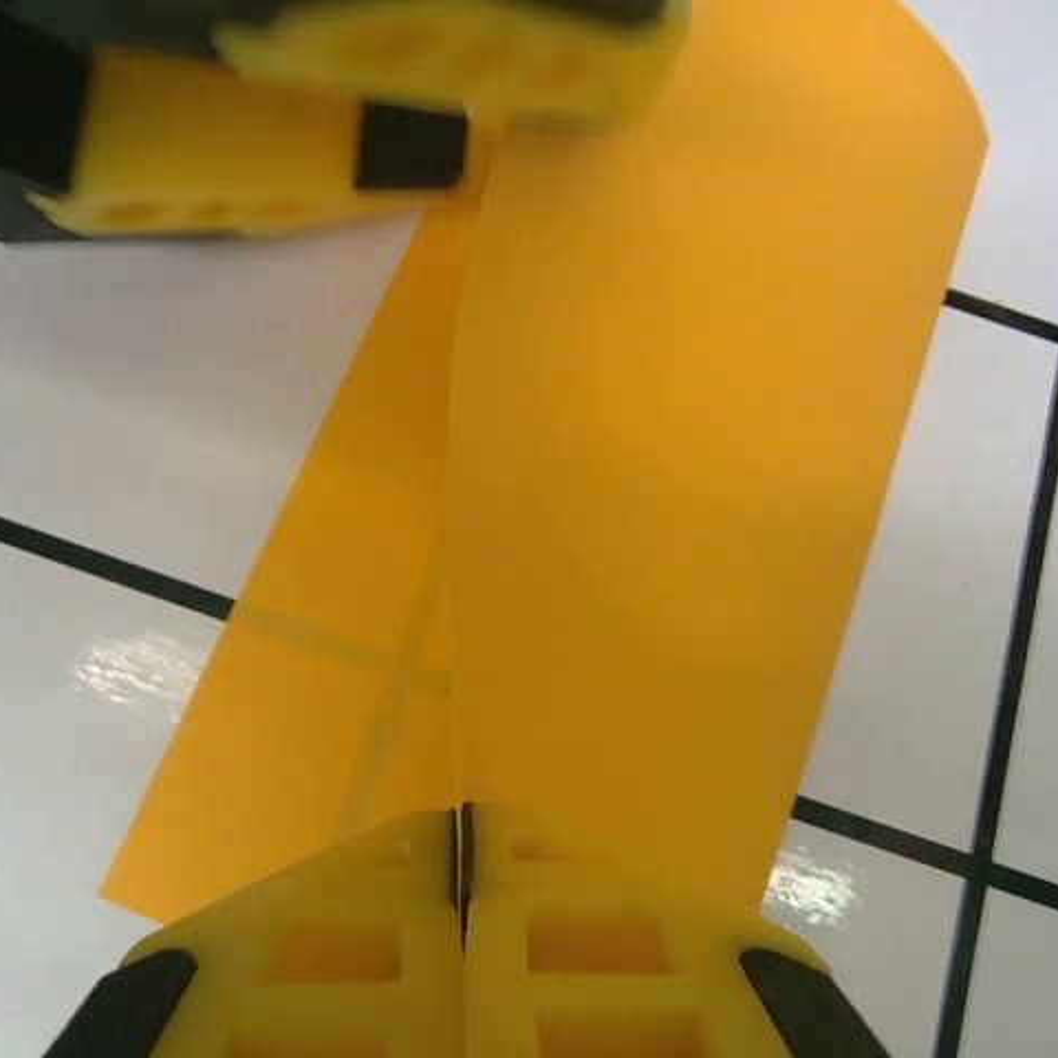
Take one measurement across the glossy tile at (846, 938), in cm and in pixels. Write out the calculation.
Physical size ≈ 3.0 cm
Edges: (765, 910), (942, 973)
Apparent size = √((942 − 765)² + (973 − 910)²) = 188 px
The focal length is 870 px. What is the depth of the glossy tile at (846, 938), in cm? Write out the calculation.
Depth = focal length × physical size ÷ apparent size = 870 × 3.0 ÷ 188 = 13.9 cm
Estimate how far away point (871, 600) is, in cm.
15.0
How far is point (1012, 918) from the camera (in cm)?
14.0
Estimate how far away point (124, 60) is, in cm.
10.6
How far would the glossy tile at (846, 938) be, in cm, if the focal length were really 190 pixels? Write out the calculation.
Depth = focal length × physical size ÷ apparent size = 190 × 3.0 ÷ 188 = 3.0 cm
